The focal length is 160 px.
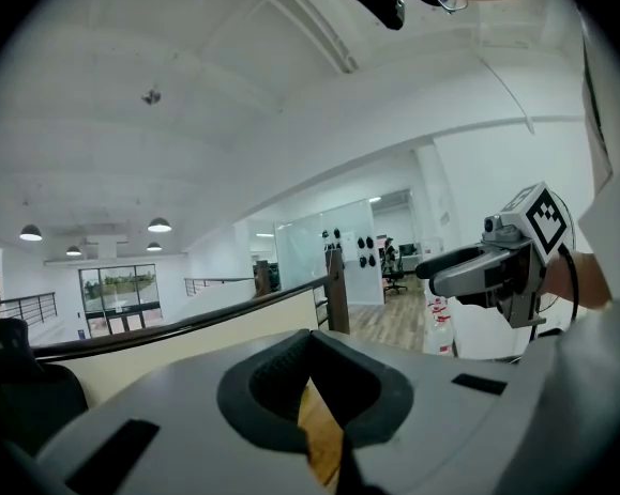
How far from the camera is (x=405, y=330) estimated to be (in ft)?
6.640

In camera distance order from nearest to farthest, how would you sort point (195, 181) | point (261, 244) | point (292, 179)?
point (292, 179), point (195, 181), point (261, 244)

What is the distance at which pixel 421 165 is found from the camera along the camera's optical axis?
248.1 cm

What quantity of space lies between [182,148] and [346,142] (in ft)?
10.024

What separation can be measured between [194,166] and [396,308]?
5329 millimetres

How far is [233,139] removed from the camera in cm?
260.3

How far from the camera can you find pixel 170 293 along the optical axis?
16.611ft

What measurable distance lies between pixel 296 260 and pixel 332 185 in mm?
2284

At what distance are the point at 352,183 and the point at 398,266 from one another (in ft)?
8.190

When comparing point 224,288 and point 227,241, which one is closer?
point 224,288

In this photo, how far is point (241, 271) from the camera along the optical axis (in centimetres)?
347.7

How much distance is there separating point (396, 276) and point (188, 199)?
641.5 centimetres

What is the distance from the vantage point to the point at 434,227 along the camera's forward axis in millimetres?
2566

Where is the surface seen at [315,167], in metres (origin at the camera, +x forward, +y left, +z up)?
(1.803, -0.065, 0.953)

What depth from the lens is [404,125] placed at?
1200 millimetres

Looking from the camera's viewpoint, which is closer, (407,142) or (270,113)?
(407,142)

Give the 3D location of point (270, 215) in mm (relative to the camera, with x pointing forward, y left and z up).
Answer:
(4349, 1092, 893)

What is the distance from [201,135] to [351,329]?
429.0 cm

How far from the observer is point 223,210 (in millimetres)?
3147

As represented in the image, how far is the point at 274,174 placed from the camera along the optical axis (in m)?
2.198

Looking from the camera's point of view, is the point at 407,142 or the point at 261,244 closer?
the point at 407,142

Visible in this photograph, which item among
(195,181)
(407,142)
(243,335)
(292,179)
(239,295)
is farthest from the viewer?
(195,181)

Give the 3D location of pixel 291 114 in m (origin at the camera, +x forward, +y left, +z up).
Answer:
(1.985, 0.260, 1.953)
